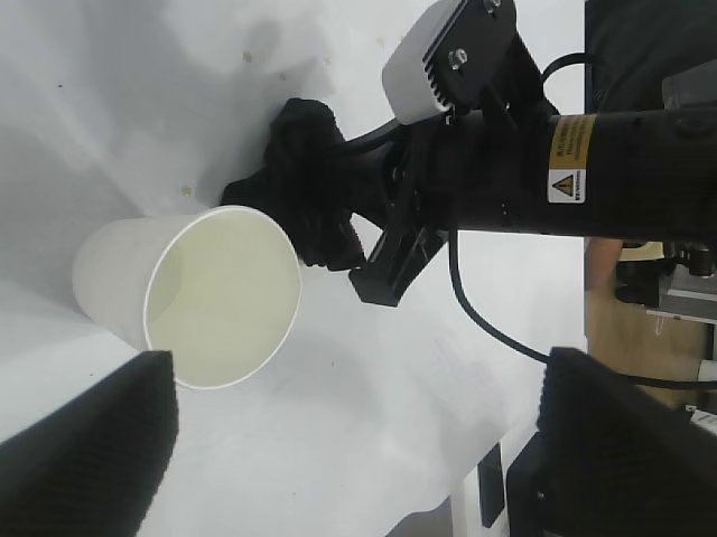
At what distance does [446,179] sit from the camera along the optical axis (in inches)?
9.68

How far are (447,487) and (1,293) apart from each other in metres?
0.419

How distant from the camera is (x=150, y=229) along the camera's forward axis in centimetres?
21.5

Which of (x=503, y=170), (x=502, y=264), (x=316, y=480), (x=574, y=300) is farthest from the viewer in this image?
(x=574, y=300)

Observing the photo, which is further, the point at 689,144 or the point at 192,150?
the point at 192,150

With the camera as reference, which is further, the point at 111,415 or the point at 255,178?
the point at 255,178

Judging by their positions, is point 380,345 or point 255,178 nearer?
point 255,178

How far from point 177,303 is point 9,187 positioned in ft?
0.283

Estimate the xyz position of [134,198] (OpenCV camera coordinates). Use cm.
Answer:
(-10.5, -2.4, 26.4)

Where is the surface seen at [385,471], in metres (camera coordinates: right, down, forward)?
(0.016, 0.169, 0.446)

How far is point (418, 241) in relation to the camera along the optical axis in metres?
0.258

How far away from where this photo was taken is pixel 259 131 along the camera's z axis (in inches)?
12.47

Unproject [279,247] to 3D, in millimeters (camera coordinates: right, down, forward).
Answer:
(-35, -2, 236)

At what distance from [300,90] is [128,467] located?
27.2cm

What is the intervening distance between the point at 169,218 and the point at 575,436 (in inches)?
6.53

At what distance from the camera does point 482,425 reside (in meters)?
0.570

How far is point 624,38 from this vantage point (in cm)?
80.6

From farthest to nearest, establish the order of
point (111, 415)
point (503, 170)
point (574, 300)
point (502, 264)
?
point (574, 300), point (502, 264), point (503, 170), point (111, 415)

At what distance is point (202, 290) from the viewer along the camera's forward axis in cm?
27.3

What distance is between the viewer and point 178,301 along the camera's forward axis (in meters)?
0.277

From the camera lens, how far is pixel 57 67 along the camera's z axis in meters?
0.234

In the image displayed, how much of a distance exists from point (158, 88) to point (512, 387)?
48.7 centimetres

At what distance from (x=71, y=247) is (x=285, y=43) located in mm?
161
